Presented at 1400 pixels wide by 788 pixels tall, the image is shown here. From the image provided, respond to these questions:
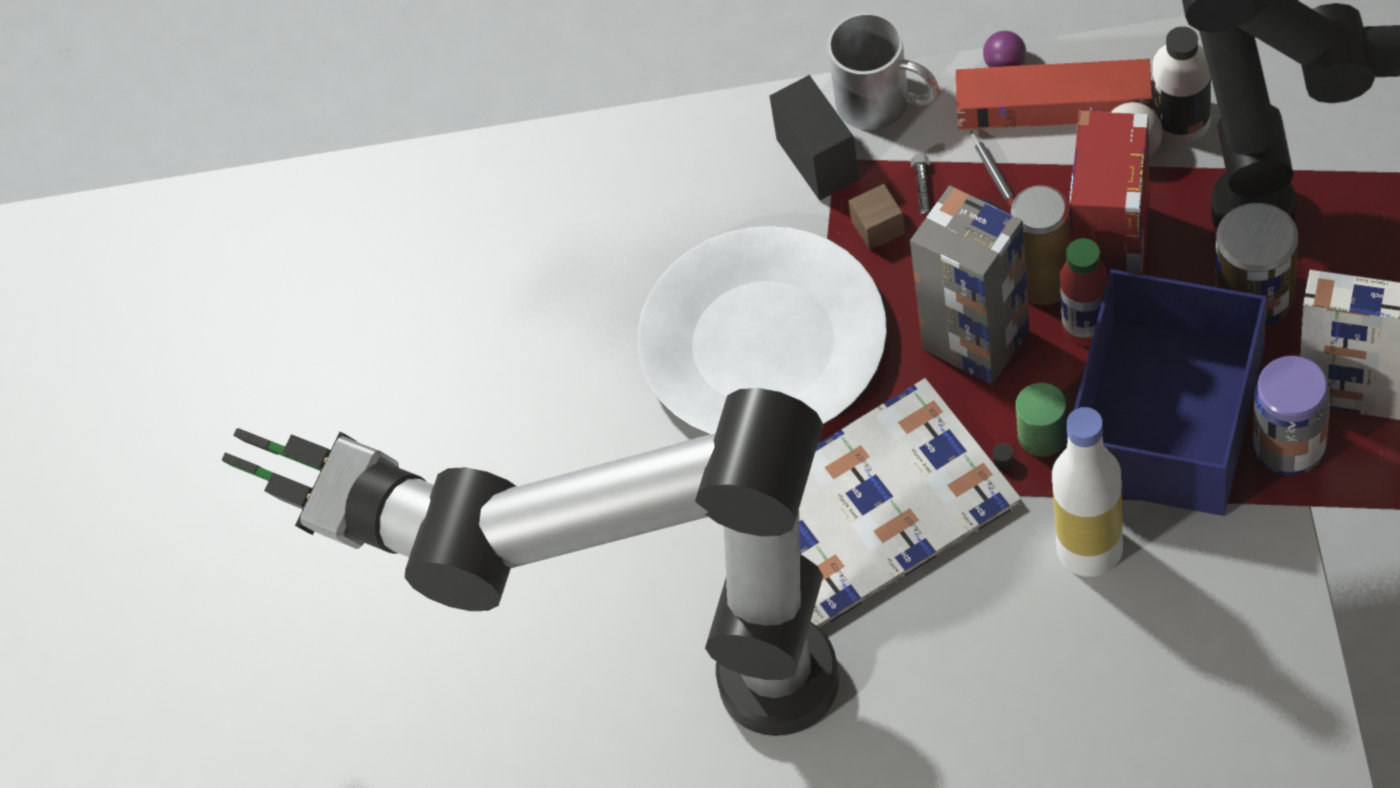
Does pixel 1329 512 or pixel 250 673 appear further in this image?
pixel 1329 512

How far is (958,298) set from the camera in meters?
3.399

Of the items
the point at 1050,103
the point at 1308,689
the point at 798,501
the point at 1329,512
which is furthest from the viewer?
the point at 1329,512

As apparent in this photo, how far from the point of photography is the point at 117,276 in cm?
367.1

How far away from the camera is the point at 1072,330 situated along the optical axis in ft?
11.466

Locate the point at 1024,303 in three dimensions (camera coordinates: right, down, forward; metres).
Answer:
(0.301, -0.084, 3.474)

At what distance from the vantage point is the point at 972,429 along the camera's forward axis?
11.417ft

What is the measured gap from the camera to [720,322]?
3563 millimetres

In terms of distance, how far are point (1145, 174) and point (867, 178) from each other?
0.303 meters

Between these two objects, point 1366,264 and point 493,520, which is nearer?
point 493,520

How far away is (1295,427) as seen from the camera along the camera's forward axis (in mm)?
3337

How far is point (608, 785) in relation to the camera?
131.54 inches

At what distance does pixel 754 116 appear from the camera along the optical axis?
12.083ft

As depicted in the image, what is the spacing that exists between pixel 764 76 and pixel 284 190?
113.1cm

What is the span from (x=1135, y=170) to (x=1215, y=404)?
0.763 feet

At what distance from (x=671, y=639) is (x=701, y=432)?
0.708 ft

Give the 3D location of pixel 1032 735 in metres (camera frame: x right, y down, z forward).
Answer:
(0.294, 0.302, 3.320)
